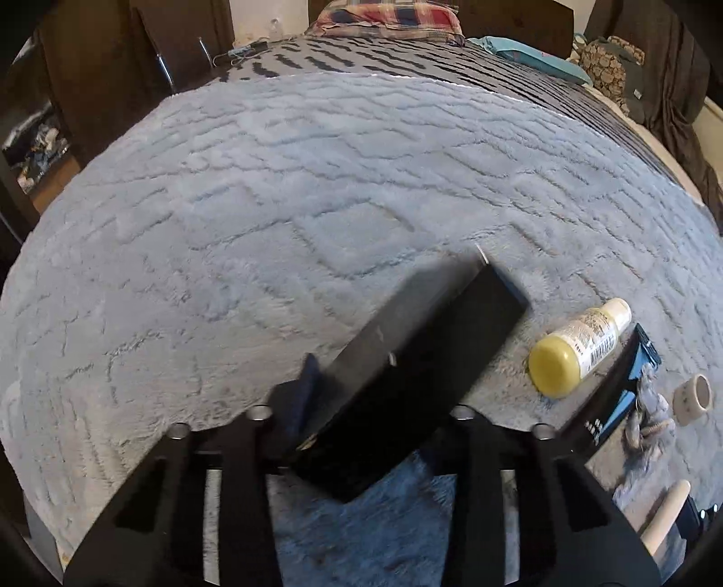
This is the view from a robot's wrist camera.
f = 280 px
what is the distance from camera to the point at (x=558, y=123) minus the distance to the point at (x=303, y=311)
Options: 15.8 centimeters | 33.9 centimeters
15.8 centimeters
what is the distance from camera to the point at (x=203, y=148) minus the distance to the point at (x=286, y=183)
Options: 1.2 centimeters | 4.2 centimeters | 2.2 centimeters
4.2 centimeters
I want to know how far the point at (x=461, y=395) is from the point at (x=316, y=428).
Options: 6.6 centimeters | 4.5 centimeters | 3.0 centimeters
4.5 centimeters
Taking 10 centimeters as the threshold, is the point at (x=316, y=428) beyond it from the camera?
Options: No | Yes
No
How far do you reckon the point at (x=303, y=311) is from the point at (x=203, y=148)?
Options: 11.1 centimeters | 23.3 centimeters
23.3 centimeters
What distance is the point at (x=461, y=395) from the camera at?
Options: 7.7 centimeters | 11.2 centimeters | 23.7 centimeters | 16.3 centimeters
7.7 centimeters
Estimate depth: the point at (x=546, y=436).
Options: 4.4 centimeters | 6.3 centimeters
6.3 centimeters
